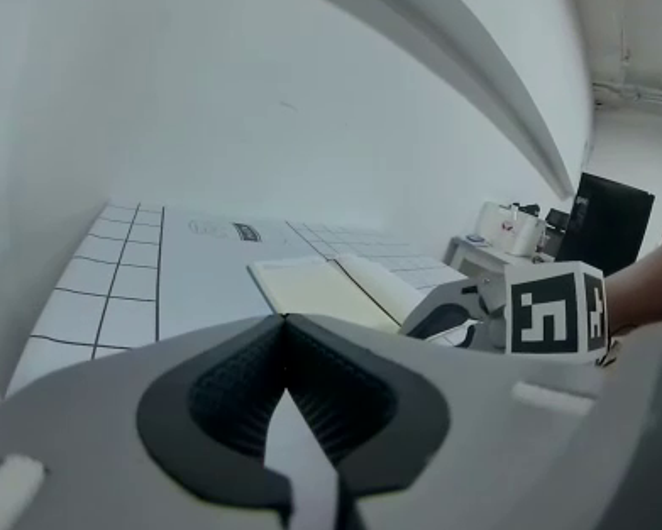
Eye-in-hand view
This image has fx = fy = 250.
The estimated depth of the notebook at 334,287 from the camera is 414 millimetres.
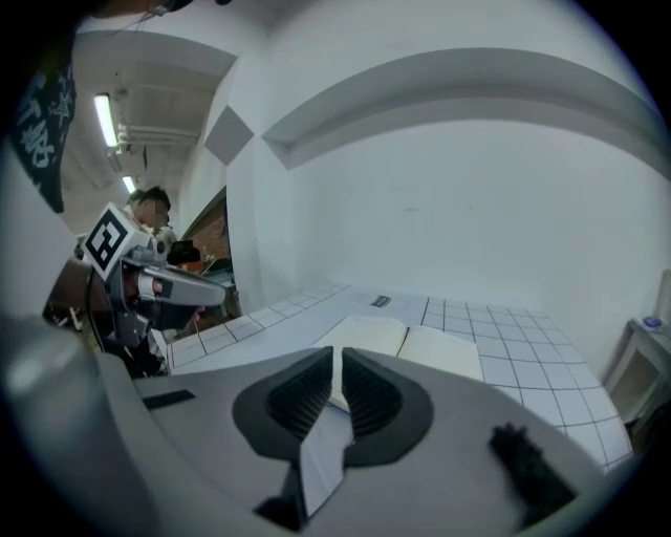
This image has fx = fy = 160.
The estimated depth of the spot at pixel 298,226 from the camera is 748 millimetres.
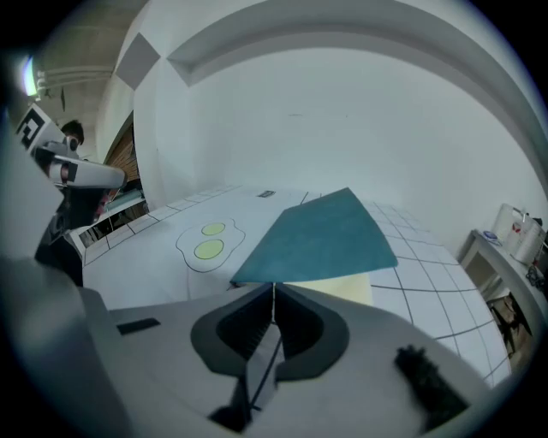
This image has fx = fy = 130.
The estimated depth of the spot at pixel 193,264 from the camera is 161 millimetres.
